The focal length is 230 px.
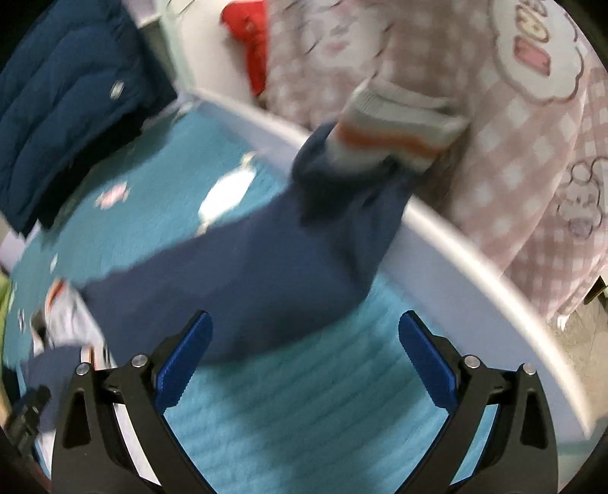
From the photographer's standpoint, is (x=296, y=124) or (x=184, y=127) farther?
(x=184, y=127)

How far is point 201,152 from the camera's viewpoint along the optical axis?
0.414m

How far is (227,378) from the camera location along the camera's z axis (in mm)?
179

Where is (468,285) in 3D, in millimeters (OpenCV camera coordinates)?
(122, 29, 140)

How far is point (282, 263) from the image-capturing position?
221mm

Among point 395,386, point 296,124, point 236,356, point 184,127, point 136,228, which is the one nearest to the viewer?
point 395,386

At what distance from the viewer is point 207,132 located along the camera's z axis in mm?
464

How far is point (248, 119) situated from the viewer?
30.2 centimetres

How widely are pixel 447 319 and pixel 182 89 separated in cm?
94.0

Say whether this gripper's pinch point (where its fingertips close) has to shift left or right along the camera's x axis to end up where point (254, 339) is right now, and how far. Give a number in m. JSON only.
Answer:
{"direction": "left", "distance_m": 0.046}

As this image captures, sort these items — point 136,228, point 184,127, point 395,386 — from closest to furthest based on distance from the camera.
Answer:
point 395,386, point 136,228, point 184,127

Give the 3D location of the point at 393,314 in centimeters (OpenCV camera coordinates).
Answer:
(7.9, 6.1, 19.0)

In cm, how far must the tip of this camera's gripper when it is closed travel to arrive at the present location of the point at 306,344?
7.8

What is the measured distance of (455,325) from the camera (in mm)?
167

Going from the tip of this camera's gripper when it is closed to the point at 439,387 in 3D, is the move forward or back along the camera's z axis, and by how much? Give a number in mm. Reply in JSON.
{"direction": "back", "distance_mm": 67}

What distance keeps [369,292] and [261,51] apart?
848 millimetres

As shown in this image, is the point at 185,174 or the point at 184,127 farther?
the point at 184,127

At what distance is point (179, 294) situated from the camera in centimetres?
22.2

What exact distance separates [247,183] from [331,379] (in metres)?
0.275

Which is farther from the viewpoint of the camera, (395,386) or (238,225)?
(238,225)

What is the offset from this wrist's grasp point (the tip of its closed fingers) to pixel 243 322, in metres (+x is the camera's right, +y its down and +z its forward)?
(-0.056, 0.033, 0.069)

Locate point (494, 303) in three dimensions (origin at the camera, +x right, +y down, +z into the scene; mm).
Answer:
(135, 41, 122)

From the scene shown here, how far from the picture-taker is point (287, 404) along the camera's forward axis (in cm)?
16.1

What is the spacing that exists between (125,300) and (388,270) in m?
0.327

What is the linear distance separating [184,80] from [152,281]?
0.748 metres

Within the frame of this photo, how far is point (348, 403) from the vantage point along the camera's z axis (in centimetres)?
15.5

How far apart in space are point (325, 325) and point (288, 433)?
103mm
